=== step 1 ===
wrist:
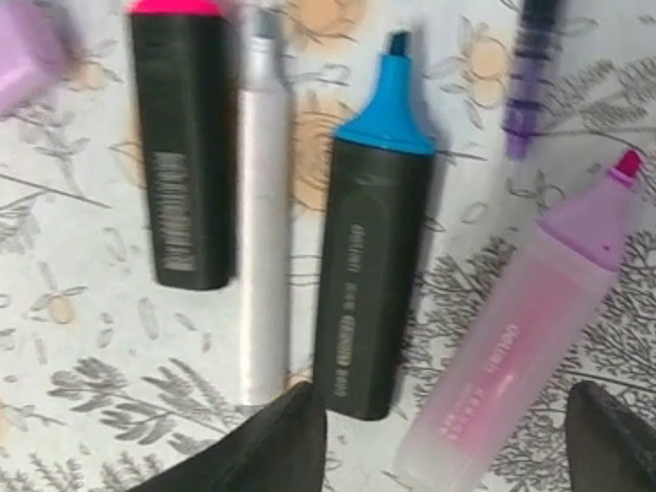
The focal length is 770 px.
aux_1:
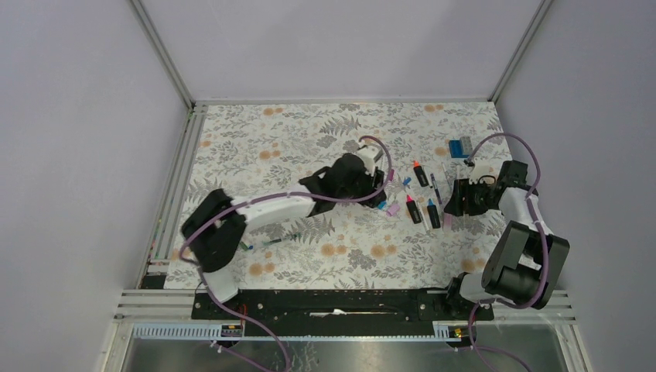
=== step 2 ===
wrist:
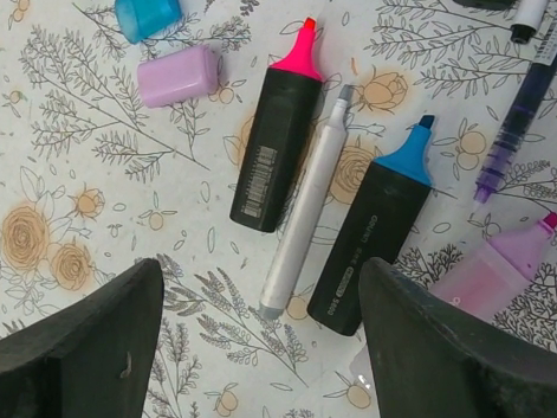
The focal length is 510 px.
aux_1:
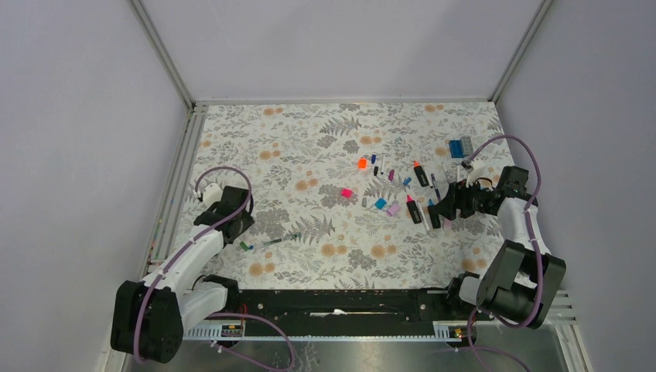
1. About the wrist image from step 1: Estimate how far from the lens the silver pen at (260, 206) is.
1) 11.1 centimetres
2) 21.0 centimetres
2
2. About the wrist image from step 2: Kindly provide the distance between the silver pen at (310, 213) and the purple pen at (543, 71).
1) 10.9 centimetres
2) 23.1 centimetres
1
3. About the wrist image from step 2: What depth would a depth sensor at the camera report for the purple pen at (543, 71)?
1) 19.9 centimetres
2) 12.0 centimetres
1
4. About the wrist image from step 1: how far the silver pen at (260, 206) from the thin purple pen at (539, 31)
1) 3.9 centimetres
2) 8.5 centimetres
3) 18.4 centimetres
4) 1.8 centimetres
2
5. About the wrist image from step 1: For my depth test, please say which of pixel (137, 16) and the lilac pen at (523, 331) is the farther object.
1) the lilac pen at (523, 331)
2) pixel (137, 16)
2
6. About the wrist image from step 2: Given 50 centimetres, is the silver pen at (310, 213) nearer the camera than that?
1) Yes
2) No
1
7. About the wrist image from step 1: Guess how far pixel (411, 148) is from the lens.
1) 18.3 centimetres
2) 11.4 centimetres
1
